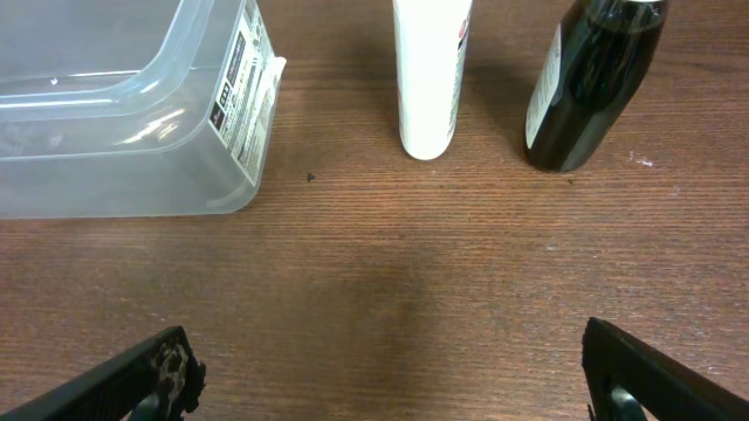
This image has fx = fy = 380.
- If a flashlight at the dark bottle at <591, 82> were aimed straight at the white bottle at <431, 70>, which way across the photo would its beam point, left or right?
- Left.
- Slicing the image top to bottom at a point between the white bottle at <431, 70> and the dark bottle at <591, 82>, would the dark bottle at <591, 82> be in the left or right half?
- Right.
